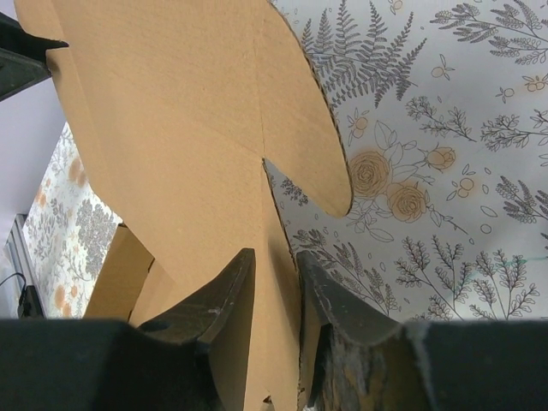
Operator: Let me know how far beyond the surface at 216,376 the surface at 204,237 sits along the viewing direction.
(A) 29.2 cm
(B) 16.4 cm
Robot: B
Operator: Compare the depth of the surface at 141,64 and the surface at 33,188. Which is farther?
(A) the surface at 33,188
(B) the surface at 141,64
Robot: A
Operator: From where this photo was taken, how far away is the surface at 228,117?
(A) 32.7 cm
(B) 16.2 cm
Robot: B
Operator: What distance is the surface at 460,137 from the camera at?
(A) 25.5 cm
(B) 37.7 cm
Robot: A
